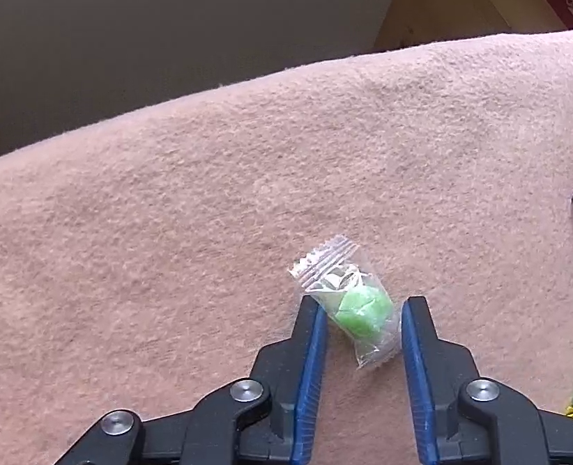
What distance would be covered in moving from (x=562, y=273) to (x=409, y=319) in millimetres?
79

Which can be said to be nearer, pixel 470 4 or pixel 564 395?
pixel 564 395

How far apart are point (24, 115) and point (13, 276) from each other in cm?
70.9

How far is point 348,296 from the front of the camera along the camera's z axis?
0.11 m

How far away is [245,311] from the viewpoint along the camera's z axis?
126 mm

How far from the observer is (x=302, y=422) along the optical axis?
78 mm

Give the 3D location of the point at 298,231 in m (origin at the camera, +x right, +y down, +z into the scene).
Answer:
(0.004, 0.000, 0.134)

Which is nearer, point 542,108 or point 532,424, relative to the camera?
point 532,424

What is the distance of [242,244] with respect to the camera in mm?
131

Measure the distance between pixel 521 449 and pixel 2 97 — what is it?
0.80 m

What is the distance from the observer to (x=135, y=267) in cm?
12.6

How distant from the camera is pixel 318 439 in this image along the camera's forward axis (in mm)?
118

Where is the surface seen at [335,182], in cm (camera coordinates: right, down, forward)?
(1.6, -1.6, 13.9)

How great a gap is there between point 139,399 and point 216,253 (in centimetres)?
5.1

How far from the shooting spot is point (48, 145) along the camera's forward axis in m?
0.14

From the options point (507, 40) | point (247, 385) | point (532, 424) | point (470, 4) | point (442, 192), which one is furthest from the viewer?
point (470, 4)

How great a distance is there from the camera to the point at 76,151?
13.4 cm
